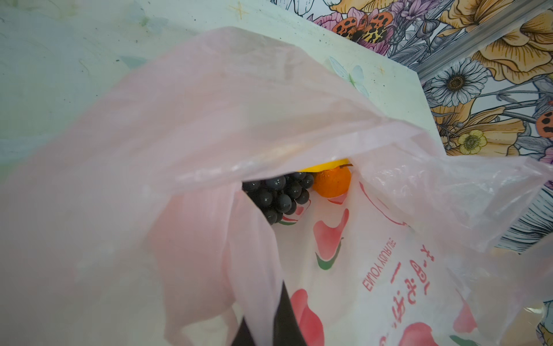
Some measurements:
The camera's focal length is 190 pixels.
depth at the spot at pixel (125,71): 0.210 meters
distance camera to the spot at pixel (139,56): 0.222 meters
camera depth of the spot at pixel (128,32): 0.223 meters
